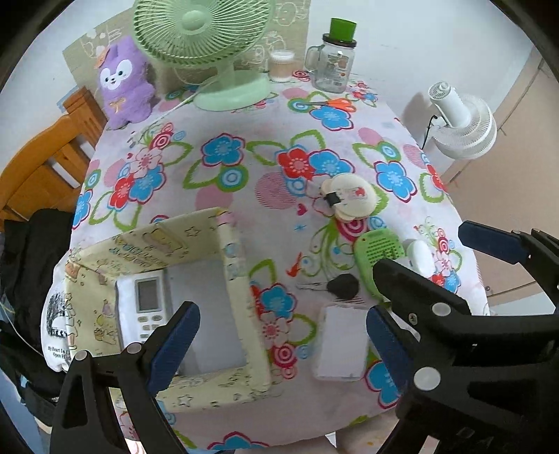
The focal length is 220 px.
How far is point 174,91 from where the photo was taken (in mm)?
390

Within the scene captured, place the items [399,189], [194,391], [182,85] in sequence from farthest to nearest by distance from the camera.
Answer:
[182,85], [399,189], [194,391]

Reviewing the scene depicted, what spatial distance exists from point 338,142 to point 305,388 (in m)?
0.36

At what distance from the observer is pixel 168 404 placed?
0.11 metres

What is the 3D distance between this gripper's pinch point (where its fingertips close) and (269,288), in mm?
113

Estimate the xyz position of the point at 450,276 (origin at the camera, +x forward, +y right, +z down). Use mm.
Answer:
(251, 258, 50)

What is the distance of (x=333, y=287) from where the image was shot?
242 millimetres

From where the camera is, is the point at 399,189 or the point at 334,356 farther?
the point at 399,189

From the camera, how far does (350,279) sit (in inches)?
9.66

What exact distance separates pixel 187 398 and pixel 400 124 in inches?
22.23

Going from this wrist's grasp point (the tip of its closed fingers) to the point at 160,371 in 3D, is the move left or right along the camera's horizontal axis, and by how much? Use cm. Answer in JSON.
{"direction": "left", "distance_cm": 4.9}

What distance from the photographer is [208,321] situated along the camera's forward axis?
0.22 metres

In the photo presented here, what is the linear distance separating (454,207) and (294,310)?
0.34 m

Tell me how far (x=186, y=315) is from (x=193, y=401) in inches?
3.24

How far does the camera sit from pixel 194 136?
0.33m

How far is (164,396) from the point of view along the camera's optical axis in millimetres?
119

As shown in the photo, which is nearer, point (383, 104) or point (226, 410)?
point (226, 410)

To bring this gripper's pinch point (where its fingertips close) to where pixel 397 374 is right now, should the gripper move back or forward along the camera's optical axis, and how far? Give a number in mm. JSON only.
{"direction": "back", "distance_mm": 67}

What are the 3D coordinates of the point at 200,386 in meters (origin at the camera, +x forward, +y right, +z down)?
(0.136, -0.065, 0.115)

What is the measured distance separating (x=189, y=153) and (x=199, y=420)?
0.39 meters

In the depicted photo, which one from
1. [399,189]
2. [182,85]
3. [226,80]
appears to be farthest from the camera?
[182,85]

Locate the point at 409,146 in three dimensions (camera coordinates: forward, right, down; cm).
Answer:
(34.3, 25.7, -19.6)

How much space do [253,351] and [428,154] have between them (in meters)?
1.27

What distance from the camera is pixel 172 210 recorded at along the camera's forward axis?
0.27 metres

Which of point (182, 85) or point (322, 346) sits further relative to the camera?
point (182, 85)

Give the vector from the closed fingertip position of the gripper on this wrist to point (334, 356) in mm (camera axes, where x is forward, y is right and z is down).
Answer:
(59, 53, 78)

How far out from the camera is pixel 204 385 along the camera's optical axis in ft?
0.45
